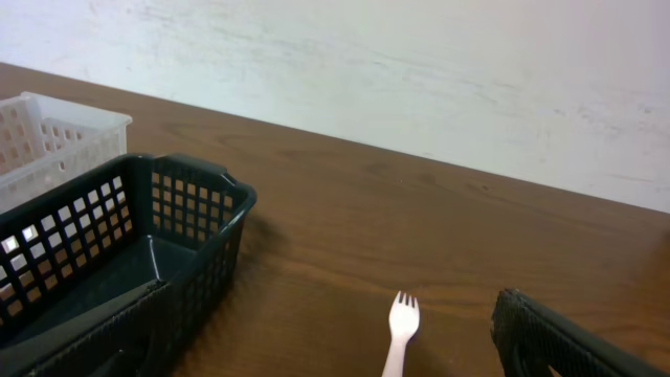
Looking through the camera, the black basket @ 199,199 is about 0.30 metres away.
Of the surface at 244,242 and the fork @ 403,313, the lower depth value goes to the fork @ 403,313.
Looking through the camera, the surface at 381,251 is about 0.38 metres away.
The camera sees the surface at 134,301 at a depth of 0.08 metres.
